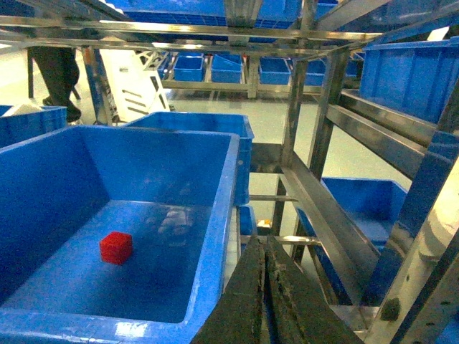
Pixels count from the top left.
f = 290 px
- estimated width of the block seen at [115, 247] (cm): 5
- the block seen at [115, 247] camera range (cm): 44
